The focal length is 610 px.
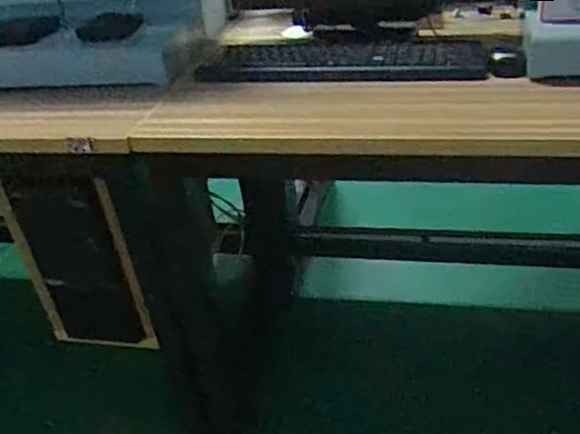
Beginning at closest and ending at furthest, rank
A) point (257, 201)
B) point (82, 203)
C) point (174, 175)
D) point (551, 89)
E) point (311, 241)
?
point (551, 89) → point (82, 203) → point (174, 175) → point (257, 201) → point (311, 241)

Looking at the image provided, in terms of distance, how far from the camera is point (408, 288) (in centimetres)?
178.1

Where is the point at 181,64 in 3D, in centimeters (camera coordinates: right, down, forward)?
(-19.7, -27.7, 111.7)

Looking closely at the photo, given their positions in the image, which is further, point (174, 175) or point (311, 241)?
point (311, 241)

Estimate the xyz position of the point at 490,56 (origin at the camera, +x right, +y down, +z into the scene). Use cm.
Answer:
(33.4, -26.9, 100.8)

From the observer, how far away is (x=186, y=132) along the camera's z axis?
90.9cm

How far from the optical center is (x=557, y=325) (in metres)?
1.332

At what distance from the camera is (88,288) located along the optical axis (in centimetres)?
120.9

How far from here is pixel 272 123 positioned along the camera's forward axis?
929 mm

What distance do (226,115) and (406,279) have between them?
99.7 centimetres

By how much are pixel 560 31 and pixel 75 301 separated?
99.3 cm

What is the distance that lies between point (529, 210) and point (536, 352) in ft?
1.636

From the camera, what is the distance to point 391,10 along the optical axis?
1255mm

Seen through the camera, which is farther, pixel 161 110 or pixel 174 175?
pixel 174 175

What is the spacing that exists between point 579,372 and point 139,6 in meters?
1.202

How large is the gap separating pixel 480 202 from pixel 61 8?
1.224 metres

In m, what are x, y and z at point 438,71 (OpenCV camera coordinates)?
(0.243, -0.239, 0.997)

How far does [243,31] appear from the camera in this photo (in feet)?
4.320

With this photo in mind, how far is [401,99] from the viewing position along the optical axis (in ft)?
3.133

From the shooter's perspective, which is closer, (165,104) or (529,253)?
(165,104)

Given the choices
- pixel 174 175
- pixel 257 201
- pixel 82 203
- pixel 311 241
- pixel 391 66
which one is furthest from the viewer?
pixel 311 241

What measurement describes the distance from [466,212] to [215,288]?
76.5 cm

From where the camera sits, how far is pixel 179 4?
1.227 metres
